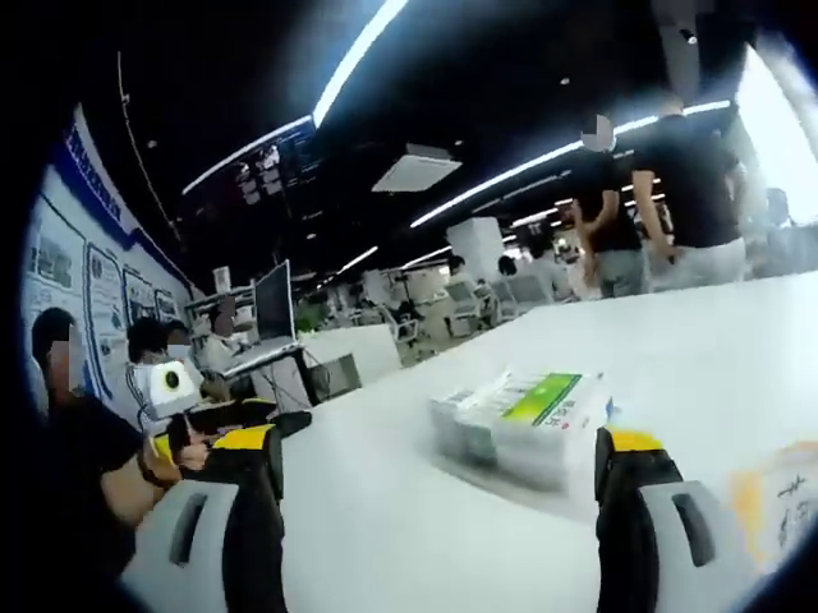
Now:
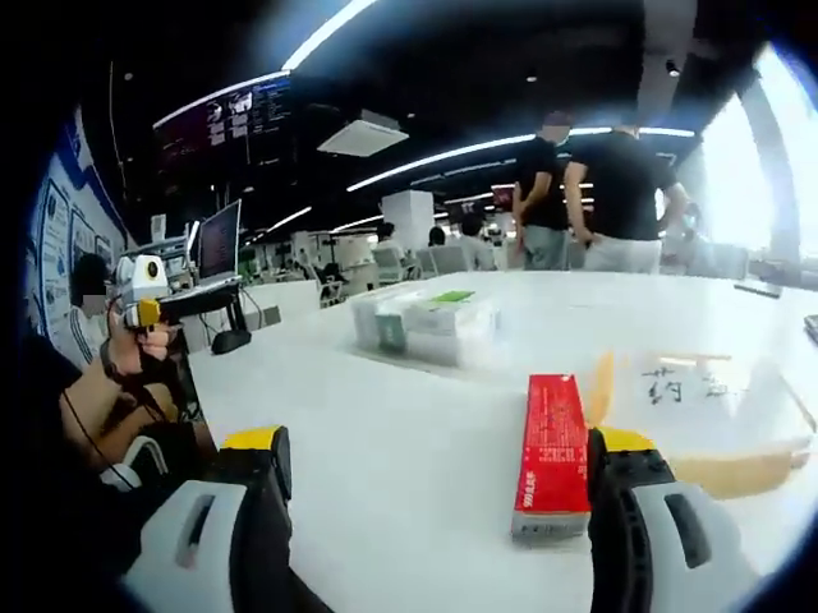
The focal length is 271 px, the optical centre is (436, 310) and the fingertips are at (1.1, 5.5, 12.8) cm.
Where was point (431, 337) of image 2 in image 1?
[529, 457]
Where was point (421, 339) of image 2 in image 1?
[516, 456]
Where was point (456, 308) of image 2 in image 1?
[560, 420]
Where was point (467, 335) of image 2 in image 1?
[575, 458]
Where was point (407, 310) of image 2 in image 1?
[496, 422]
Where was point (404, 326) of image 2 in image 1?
[494, 440]
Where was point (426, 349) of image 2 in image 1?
[522, 469]
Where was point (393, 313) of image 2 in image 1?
[479, 425]
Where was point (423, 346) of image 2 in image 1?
[519, 465]
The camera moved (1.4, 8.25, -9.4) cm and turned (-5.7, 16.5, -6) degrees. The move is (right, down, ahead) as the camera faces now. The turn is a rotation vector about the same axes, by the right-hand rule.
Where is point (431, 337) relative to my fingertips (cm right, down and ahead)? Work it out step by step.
Match in image 1: (529, 457)
Lens distortion: too large to triangulate
Depth by eye ≈ 32.5 cm
Right of the camera = (x - centre x) · depth / focal length = (431 - 436) · 32.5 / 271 = -0.6 cm
Down from the camera = (y - centre y) · depth / focal length = (337 - 310) · 32.5 / 271 = 3.2 cm
From the fingertips = (right, down, depth) - fingertips = (-0.6, 3.2, 32.5) - (1.1, 5.5, 12.8) = (-1.7, -2.3, 19.7) cm
Between the fingers? no
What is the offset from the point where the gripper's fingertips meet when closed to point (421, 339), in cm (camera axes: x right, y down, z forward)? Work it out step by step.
Match in image 1: (516, 456)
Lens distortion: too large to triangulate
Depth by eye ≈ 33.4 cm
Right of the camera ≈ -2.0 cm
Down from the camera ≈ 3.5 cm
From the fingertips = (right, down, depth) - fingertips = (-2.0, 3.5, 33.4) - (1.1, 5.5, 12.8) = (-3.1, -2.0, 20.6) cm
Between the fingers? no
